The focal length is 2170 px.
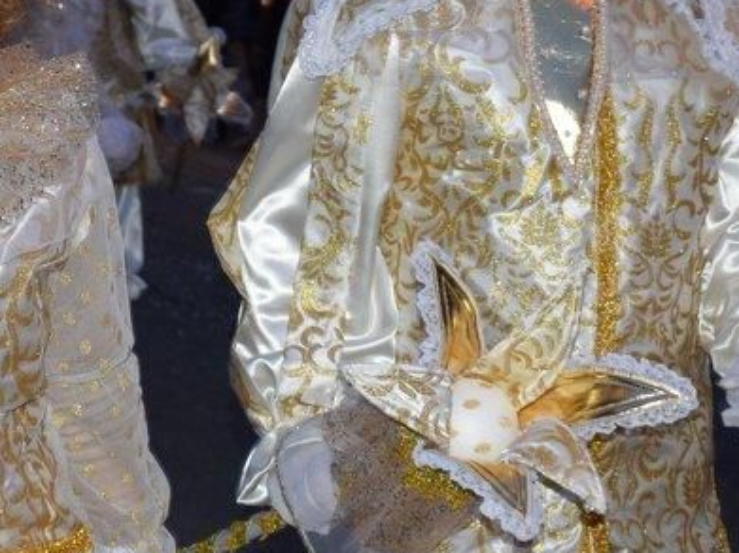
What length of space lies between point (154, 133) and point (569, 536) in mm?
6838

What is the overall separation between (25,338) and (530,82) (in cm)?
110

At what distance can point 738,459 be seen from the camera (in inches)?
335

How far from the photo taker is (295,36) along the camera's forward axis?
4.10 m

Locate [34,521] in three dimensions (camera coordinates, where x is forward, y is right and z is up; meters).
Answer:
(3.24, -0.50, -0.37)

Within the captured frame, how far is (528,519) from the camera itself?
348 cm

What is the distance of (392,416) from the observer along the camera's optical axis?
3.59m

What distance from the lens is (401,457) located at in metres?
3.70

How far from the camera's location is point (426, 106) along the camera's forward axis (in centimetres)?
390

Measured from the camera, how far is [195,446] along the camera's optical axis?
816 centimetres

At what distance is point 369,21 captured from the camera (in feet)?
12.9

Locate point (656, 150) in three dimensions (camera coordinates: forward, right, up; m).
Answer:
(3.88, 0.50, 0.22)

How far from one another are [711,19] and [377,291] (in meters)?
0.77

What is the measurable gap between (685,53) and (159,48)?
6017 mm

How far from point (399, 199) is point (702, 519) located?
0.79 meters

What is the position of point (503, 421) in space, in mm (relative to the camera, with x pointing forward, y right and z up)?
(3571, 216, -235)

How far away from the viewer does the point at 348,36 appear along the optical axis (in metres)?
3.93

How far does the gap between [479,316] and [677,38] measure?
0.63 m
